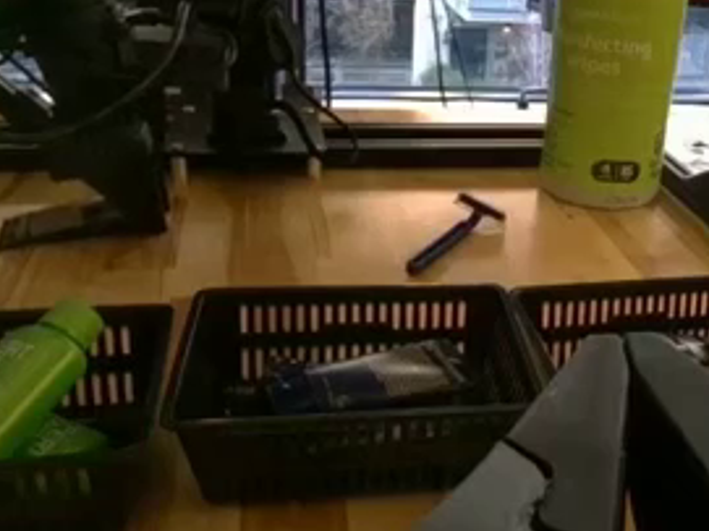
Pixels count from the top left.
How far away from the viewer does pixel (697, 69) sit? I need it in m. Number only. 3.609
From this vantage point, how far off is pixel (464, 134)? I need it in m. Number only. 0.801
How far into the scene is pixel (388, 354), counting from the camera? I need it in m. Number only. 0.413
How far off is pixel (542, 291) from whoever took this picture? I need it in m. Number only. 0.441
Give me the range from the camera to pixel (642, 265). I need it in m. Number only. 0.589
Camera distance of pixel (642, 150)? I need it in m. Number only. 0.656
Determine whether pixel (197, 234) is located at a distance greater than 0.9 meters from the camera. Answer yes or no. No.
